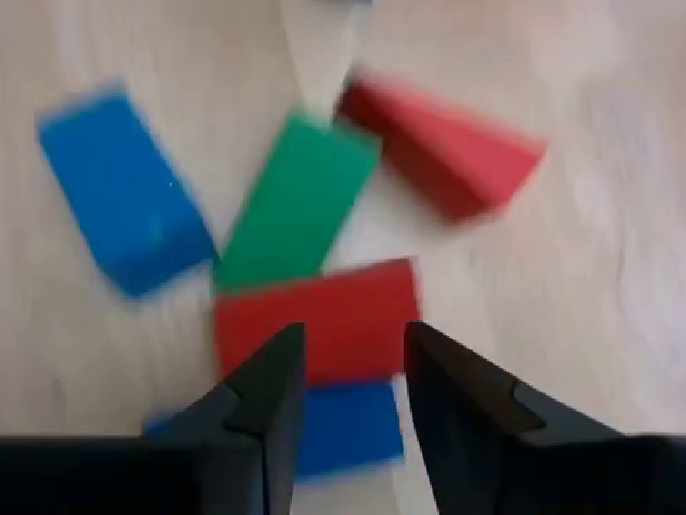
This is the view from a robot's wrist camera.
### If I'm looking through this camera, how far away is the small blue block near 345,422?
I'd estimate 13cm.

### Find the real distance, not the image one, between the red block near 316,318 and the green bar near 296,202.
roughly 4cm

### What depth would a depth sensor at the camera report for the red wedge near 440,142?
14cm.

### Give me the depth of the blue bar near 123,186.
It's 12cm away.

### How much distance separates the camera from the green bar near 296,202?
Somewhere near 14cm.

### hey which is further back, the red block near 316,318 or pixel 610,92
Pixel 610,92, it's more distant.

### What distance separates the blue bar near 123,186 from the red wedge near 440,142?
Roughly 9cm in a straight line.

